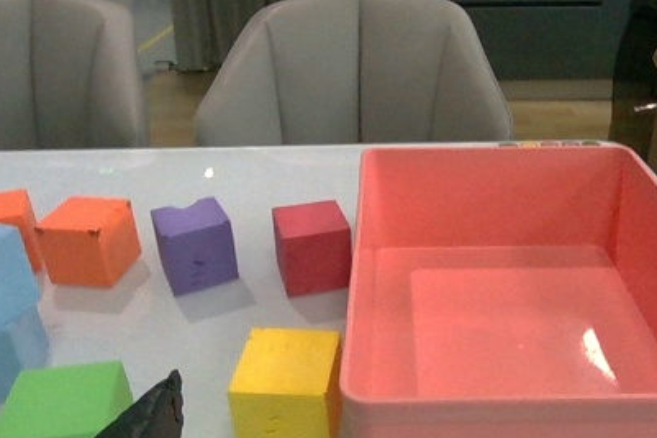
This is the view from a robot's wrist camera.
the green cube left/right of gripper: Left
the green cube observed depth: 37.3 centimeters
